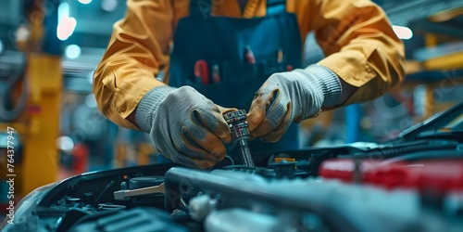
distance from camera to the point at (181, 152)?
approx. 120.2 cm

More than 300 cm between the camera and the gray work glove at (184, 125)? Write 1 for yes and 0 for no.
0

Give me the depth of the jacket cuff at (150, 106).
approx. 126.9 cm

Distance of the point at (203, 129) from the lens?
approx. 114.7 cm

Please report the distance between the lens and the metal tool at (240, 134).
approx. 115.4 cm

